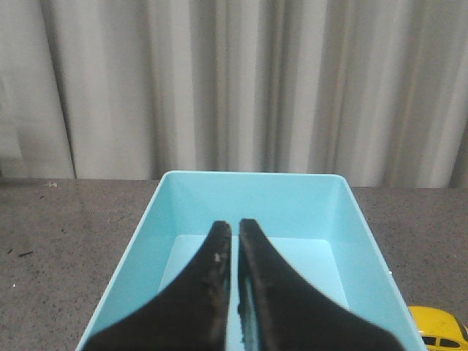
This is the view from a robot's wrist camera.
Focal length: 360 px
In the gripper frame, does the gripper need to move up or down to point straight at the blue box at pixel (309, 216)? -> down
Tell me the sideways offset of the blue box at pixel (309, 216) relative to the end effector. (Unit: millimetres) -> right by 109 millimetres
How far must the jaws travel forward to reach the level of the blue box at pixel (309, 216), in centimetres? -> about 34.3 centimetres
